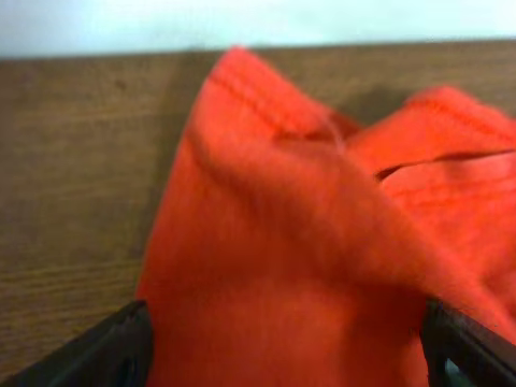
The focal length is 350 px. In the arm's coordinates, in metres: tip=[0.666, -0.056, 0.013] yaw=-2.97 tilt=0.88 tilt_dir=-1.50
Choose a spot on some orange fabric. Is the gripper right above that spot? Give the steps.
Orange fabric: pixel (303, 248)
Going straight down, the gripper lands at: (279, 322)
Offset right in the picture ≈ 0.008 m
Offset up in the picture ≈ 0.023 m
Picture right, in the arm's axes = (cos(yaw), sin(yaw)) = (cos(-2.97), sin(-2.97)) = (-0.985, -0.171)
Picture up, in the arm's axes = (-sin(yaw), cos(yaw)) = (0.171, -0.985)
Move = offset right × picture right + offset up × picture up = 0.008 × (-0.985, -0.171) + 0.023 × (0.171, -0.985) = (-0.004, -0.024) m
Target = tip + move = (0.666, -0.056) + (-0.004, -0.024) = (0.662, -0.080) m
Distance to move = √((-0.004)² + (-0.024)²) = 0.024 m
Lined up (within 0.02 m)? 0.024 ≥ 0.02, so no
